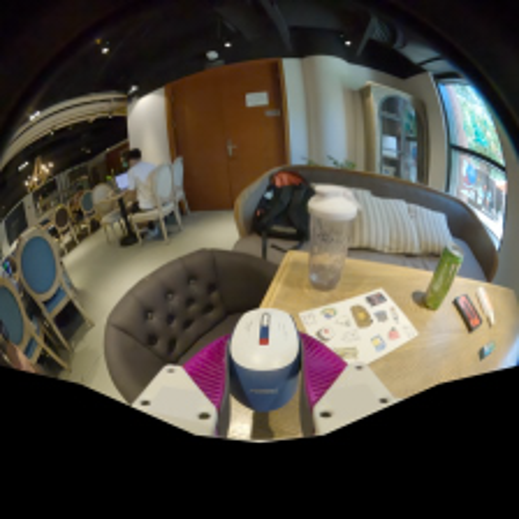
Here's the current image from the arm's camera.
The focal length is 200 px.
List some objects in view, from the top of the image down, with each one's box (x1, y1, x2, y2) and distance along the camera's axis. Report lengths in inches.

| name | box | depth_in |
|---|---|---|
| white sticker sheet | [246, 93, 269, 107] | 89.5 |
| blue upholstered chair | [171, 155, 190, 213] | 98.5 |
| blue upholstered chair | [130, 165, 181, 243] | 83.7 |
| black backpack | [253, 171, 315, 260] | 46.1 |
| clear plastic bottle | [308, 185, 359, 290] | 12.9 |
| striped cushion | [350, 190, 422, 255] | 38.6 |
| dark leather armchair | [104, 250, 278, 403] | 25.4 |
| white sticker sheet | [299, 287, 417, 364] | 13.1 |

